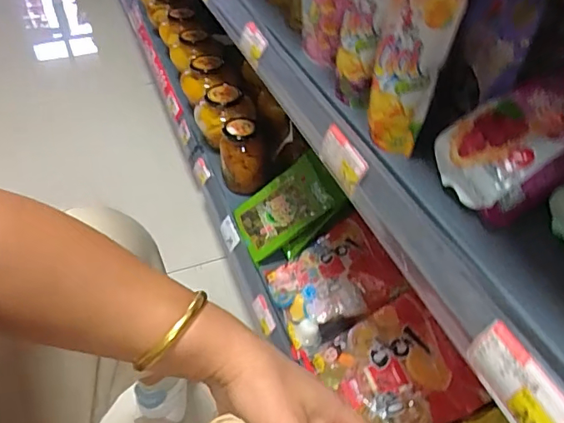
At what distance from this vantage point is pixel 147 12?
153.3cm

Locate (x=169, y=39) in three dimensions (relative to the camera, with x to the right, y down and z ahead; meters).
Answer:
(-0.319, -0.489, 1.388)

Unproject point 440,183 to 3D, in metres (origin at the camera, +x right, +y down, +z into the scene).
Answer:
(0.135, -0.024, 0.417)

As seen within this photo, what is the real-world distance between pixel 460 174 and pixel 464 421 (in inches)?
13.84

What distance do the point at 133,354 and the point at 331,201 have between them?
22.16 inches

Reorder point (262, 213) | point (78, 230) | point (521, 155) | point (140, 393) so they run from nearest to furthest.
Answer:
point (78, 230) → point (521, 155) → point (140, 393) → point (262, 213)

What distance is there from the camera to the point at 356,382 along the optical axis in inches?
25.27

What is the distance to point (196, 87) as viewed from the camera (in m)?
1.185

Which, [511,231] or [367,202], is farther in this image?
[367,202]

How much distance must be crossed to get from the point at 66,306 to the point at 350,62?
0.352m

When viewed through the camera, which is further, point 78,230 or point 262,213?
point 262,213

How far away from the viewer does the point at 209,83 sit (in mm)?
1163

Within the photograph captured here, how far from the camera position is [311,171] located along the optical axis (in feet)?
2.967

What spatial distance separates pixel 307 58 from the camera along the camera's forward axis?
0.588 metres

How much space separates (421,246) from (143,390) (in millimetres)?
551

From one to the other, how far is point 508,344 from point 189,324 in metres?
0.211

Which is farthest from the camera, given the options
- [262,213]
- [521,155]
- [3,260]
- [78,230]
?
[262,213]

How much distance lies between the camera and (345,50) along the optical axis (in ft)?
1.630

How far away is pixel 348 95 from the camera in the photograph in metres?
0.523

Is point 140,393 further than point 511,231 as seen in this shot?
Yes

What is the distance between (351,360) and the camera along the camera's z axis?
0.668m

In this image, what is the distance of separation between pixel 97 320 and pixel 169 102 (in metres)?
1.082

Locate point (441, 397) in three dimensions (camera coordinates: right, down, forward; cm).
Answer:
(20.1, 23.5, 61.6)
